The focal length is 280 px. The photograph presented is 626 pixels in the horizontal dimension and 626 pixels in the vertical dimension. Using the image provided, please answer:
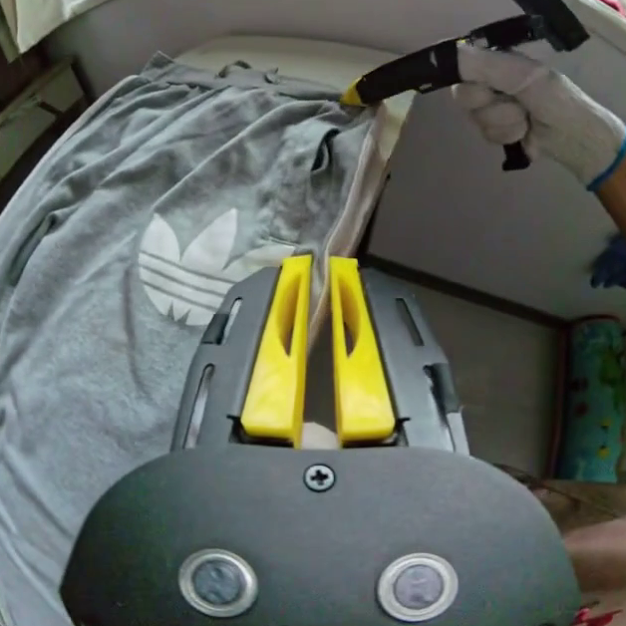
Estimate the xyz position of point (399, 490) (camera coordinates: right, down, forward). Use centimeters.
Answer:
(1.6, 3.6, 4.9)

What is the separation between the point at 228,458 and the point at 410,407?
44 mm

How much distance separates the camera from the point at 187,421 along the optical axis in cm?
6.7

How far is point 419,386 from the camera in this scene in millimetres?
71

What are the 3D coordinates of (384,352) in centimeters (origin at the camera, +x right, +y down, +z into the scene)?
(2.0, 1.2, 8.0)

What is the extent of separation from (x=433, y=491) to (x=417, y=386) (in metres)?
0.029

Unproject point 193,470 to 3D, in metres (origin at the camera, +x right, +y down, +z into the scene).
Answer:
(-0.025, 0.035, 0.053)

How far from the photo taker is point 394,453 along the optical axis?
0.180 ft

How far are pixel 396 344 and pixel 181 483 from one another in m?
0.066

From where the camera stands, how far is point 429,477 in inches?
1.96

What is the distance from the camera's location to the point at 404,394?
0.070 m

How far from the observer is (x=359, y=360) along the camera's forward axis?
79 mm

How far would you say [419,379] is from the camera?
7.3 cm

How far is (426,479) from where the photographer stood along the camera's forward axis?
0.050 m

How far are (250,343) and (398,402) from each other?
0.147ft

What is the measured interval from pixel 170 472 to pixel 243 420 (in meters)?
0.022

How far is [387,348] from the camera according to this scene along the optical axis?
0.080m

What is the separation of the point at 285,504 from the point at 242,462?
1.3 centimetres
